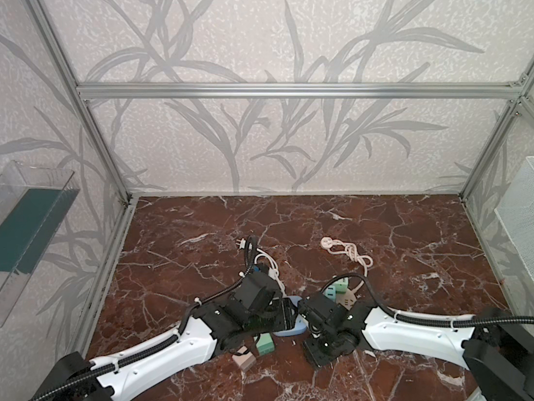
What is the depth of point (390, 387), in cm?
84.0
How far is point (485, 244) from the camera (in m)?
1.17
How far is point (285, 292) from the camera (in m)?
0.98
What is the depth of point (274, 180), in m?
1.25
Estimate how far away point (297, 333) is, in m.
0.92
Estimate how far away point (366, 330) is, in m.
0.60
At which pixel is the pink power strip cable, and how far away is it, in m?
(335, 247), 1.094 m
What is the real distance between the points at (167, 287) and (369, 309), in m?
0.61
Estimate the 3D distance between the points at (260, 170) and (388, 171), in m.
0.44
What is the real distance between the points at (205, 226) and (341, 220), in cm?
44.2
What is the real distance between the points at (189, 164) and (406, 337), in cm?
88.6
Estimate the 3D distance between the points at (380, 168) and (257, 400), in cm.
81.4
